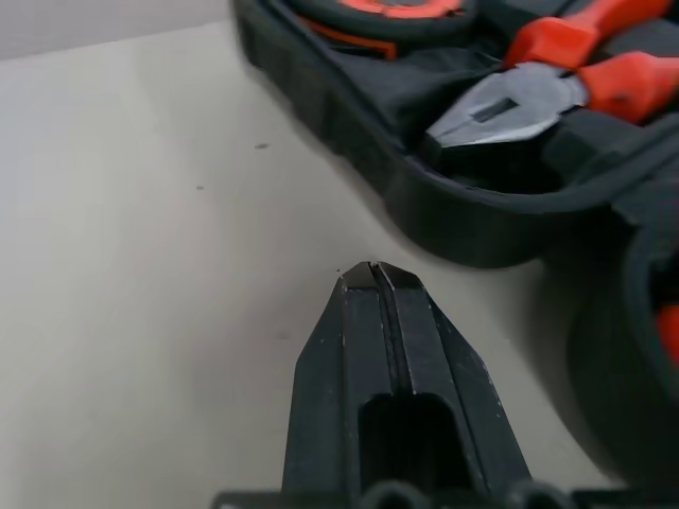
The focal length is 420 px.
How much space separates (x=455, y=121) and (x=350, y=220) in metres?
0.04

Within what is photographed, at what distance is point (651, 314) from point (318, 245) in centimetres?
7.3

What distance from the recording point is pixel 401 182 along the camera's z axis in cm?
9.1

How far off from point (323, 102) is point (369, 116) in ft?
0.05

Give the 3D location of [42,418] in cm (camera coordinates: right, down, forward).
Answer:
(-5.9, 3.3, 8.3)

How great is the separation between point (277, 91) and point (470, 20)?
0.07 meters

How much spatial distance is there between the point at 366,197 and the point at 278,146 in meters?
0.03

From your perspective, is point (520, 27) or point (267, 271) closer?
point (267, 271)

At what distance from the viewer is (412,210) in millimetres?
92

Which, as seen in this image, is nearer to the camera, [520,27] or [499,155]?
[499,155]

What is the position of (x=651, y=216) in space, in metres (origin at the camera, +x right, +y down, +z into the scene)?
(0.061, -0.007, 0.081)

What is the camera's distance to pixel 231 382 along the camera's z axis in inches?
3.48

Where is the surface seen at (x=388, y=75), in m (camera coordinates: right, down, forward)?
(0.013, -0.045, 0.106)

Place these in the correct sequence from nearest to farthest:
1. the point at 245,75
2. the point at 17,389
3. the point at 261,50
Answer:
the point at 17,389 < the point at 261,50 < the point at 245,75

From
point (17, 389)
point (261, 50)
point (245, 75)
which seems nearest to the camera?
point (17, 389)

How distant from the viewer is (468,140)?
0.10m

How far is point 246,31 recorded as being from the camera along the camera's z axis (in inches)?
4.81

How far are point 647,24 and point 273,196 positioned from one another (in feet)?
0.41

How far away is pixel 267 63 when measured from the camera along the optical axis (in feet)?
0.40

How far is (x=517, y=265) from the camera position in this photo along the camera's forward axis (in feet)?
0.34

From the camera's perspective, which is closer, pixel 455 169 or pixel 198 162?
pixel 455 169

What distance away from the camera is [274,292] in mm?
102

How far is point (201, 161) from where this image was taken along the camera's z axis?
127mm
